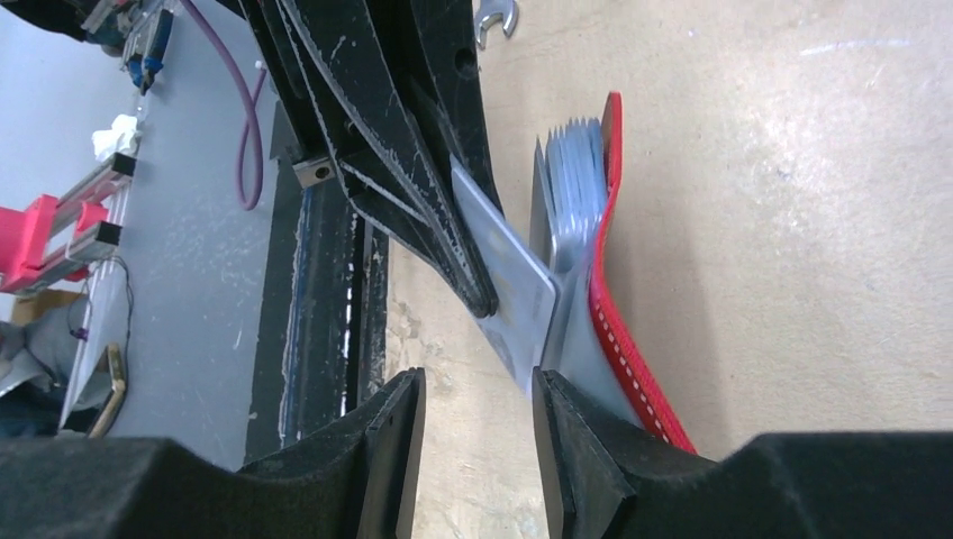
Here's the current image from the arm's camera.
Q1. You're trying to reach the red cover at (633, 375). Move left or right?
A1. Right.

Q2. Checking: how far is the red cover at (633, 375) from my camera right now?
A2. 109 mm.

